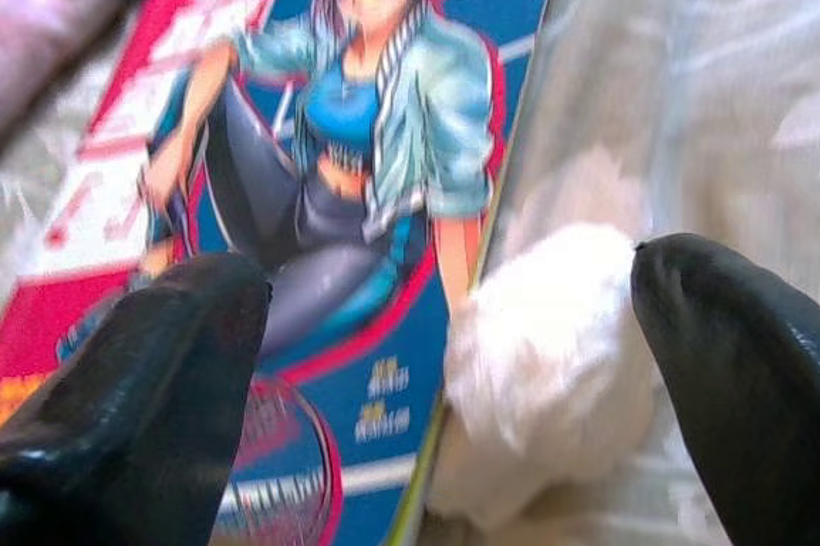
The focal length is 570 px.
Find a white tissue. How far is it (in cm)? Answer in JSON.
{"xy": [547, 359], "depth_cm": 10.7}
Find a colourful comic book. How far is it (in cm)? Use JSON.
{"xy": [317, 132], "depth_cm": 17.0}
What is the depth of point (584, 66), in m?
0.16
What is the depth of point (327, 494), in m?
0.13
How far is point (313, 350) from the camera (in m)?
0.15
